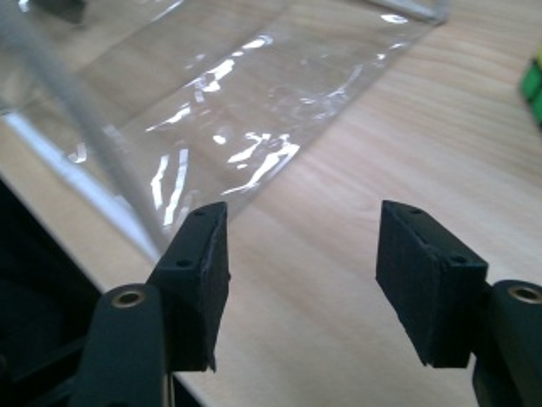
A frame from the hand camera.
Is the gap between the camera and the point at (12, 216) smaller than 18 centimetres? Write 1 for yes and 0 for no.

0

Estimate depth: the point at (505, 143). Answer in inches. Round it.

roughly 8 inches

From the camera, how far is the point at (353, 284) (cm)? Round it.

roughly 17 centimetres

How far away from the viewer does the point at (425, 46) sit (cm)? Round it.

roughly 24 centimetres

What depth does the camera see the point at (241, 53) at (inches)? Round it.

roughly 10 inches

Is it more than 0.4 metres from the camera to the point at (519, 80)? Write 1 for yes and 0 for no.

0

